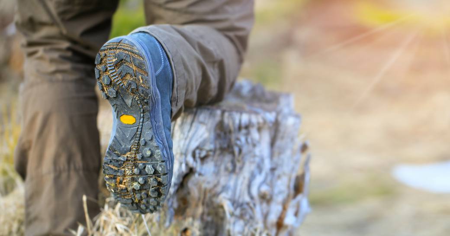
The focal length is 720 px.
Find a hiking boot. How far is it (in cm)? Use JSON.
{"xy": [136, 120], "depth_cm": 115.9}
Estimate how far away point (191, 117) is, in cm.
147.4
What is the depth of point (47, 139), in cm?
142.2
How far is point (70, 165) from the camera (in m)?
1.419
